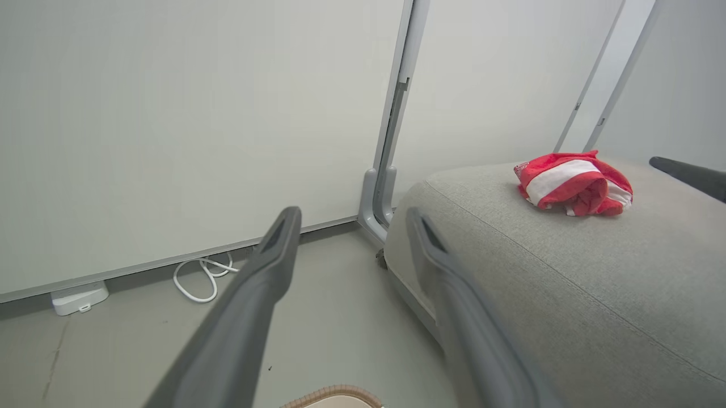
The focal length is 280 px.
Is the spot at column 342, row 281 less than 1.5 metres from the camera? yes
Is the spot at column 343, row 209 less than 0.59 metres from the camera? no
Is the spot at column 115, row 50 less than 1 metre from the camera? yes
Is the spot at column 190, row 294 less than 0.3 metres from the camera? no
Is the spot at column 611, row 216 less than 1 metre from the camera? yes
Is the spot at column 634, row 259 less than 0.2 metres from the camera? no
